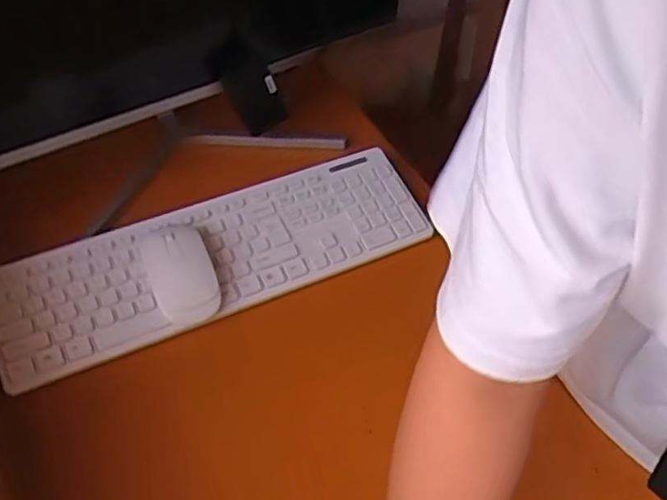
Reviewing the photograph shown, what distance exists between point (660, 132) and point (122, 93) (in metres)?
0.747

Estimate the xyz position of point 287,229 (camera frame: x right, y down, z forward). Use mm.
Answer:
(-47, -20, 662)

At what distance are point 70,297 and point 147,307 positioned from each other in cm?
7.0

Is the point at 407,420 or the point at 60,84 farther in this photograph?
the point at 60,84

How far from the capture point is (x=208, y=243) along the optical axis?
64.2 centimetres

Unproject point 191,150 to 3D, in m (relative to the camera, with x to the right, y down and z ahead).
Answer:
(-0.168, -0.117, 0.770)

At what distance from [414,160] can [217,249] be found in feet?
2.479

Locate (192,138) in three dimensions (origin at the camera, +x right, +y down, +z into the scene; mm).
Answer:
(-162, -128, 751)

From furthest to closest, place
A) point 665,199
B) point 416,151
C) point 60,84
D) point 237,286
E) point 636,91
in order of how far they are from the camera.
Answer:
point 416,151 > point 60,84 > point 237,286 > point 665,199 > point 636,91

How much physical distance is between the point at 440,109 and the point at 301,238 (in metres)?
0.747

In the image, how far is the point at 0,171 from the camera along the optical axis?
60.7cm

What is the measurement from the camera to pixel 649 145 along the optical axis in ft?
0.687

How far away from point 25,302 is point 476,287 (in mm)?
463

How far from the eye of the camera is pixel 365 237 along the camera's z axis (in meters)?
0.663

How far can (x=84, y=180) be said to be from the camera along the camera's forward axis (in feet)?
2.273

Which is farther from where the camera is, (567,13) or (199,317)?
(199,317)

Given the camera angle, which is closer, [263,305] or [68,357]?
[68,357]

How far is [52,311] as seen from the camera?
1.935 feet

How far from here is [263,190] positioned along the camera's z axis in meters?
0.685

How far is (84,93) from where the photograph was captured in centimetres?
80.2

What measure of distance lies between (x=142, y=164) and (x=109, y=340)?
237 millimetres

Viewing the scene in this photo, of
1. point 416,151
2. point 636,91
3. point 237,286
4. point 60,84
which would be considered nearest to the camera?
point 636,91

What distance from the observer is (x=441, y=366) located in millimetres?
349
